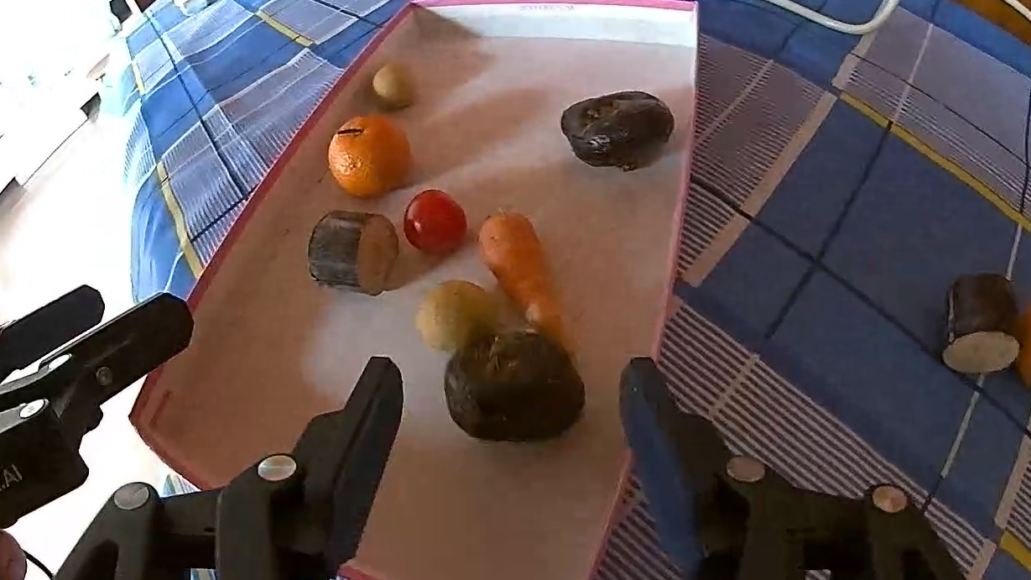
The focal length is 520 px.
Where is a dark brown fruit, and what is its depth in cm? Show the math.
Pixel: (513, 384)
Opposite edges: (445, 385), (583, 385)
Span in the image = 583 - 445 = 138 px
Physical span ~ 4.4 cm
Distance from the camera = focal length * physical span / span in the image = 520 * 4.4 / 138 = 16.6 cm
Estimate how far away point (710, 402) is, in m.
0.161
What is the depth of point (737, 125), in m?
0.234
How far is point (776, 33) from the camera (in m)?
0.270
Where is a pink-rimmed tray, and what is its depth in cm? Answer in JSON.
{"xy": [486, 536], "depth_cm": 14.5}
